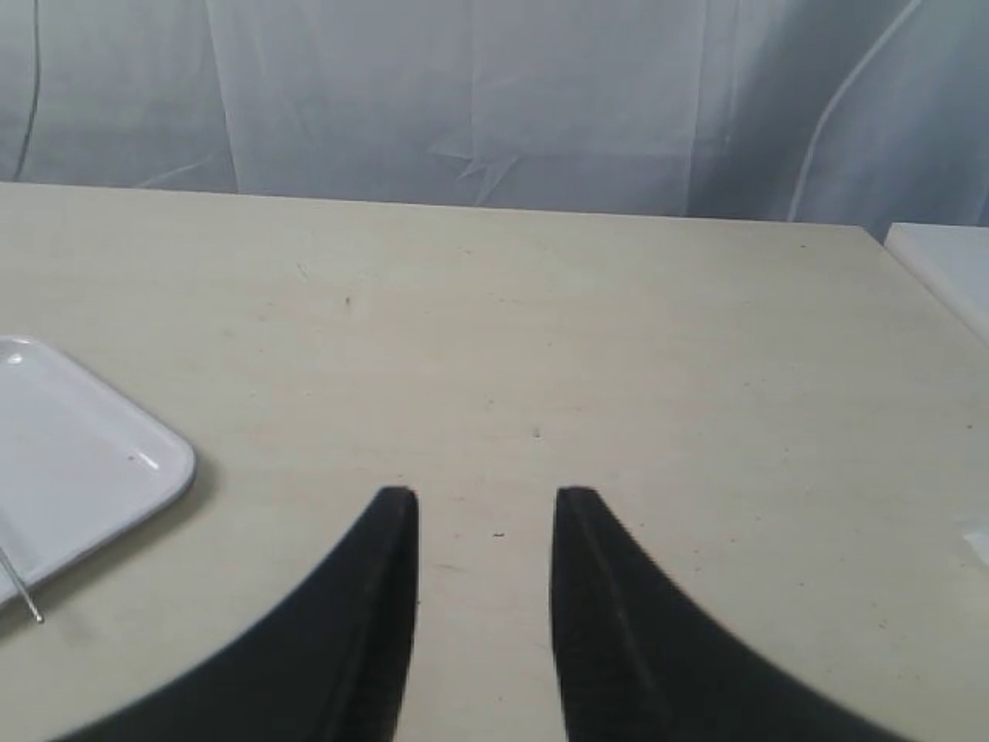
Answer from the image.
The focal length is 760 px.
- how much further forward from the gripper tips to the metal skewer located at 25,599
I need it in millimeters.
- Roughly 154 millimeters.
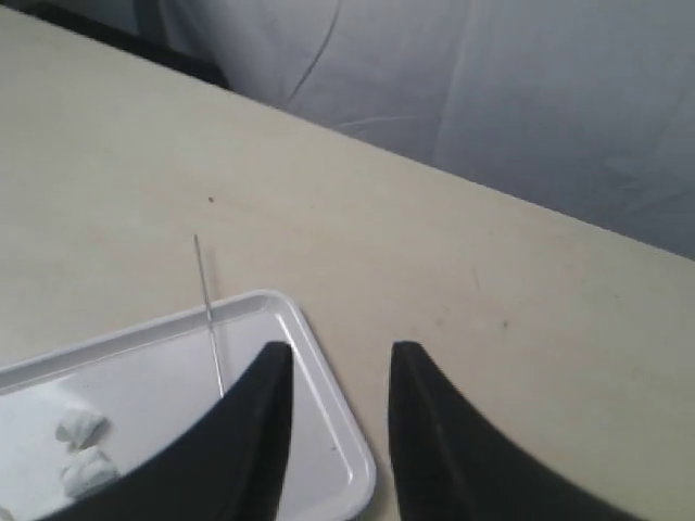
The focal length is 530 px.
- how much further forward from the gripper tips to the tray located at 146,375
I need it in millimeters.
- Roughly 245 millimeters.
